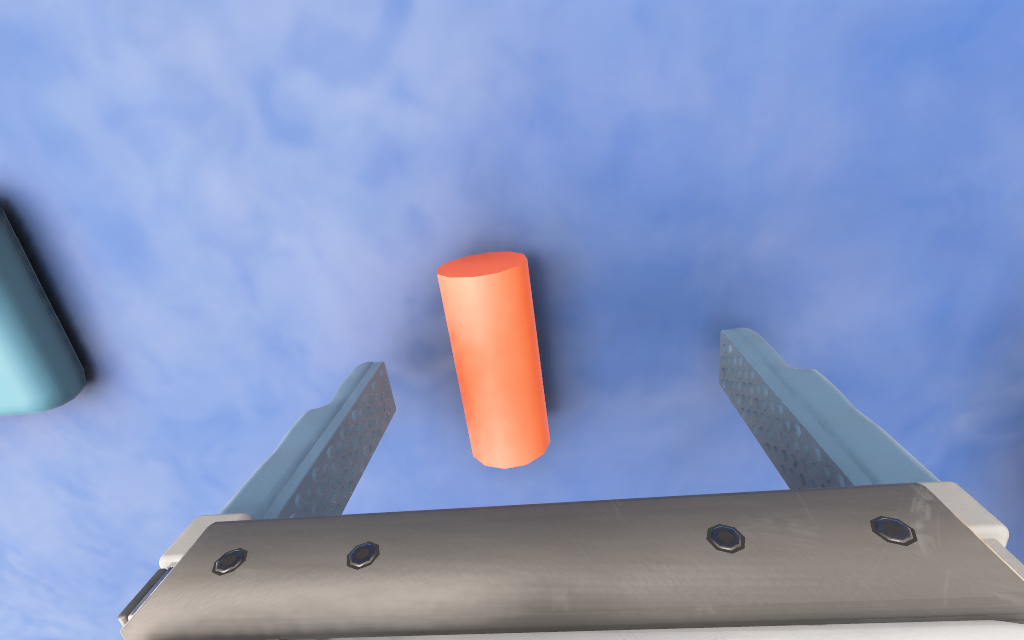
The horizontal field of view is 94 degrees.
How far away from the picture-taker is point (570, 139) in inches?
6.10

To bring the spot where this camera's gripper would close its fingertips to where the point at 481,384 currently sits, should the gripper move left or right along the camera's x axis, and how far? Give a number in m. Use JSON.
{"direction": "left", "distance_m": 0.023}

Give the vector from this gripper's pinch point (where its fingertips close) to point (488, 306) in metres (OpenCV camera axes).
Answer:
(-0.020, -0.022, -0.016)

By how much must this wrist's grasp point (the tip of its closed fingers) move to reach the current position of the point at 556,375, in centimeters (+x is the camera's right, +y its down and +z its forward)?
(0.5, 0.4, 2.4)

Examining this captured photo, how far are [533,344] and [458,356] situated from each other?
25 mm

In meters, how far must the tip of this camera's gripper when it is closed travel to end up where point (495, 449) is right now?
0.033

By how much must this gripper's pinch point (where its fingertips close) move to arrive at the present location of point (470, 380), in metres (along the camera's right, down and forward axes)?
(-0.026, 0.002, -0.004)

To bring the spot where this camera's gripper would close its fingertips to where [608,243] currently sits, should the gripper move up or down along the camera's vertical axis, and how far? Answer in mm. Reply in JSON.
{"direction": "up", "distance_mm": 44}

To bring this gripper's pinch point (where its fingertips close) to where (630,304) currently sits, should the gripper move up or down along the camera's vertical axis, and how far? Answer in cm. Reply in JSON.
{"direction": "up", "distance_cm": 2.3}

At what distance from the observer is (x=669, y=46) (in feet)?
0.471

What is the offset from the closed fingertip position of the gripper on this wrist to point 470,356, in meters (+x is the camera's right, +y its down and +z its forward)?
(-0.026, -0.006, -0.008)

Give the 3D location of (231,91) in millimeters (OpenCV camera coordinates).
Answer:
(-91, -74, 156)

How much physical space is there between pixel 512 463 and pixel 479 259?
7.2cm

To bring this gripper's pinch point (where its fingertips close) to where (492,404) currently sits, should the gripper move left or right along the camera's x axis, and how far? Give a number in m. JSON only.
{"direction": "left", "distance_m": 0.019}

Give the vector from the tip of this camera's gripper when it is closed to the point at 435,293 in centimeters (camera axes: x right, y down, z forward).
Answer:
(-4.1, -2.7, 1.5)

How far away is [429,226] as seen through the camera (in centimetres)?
16.8

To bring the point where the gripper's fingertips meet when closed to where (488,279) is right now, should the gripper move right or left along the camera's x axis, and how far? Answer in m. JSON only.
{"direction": "left", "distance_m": 0.020}

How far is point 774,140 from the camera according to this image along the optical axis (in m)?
0.151

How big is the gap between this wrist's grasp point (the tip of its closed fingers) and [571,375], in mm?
26

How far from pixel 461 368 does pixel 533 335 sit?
2.6 centimetres
